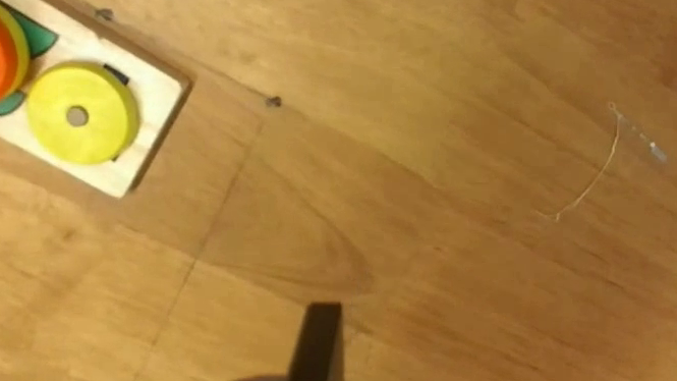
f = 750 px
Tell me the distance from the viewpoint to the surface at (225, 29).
28.8 cm.
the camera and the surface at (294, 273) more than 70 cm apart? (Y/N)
N.
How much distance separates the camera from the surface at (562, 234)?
30.9 cm.
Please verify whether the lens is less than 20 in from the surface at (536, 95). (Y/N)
Y.
